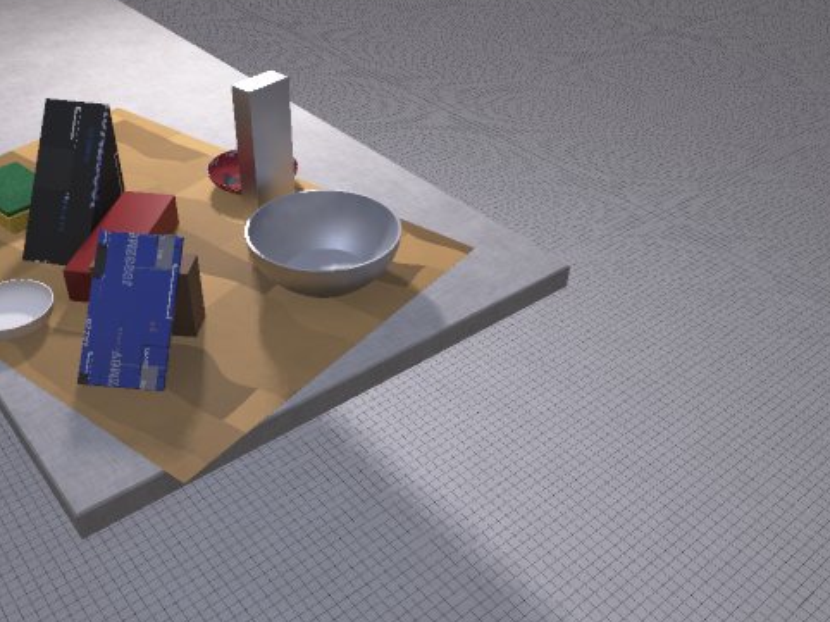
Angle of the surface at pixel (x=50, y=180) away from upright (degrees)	39
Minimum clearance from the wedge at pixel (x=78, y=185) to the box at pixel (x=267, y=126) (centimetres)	14.7
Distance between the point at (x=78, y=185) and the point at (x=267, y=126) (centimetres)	21.9
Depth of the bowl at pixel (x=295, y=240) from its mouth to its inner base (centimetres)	5.4
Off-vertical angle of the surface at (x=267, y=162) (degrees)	0
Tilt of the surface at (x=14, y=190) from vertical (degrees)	90
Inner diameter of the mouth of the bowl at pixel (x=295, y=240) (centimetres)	15.3
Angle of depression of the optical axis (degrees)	37
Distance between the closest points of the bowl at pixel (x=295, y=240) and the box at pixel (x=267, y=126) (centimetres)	1.5
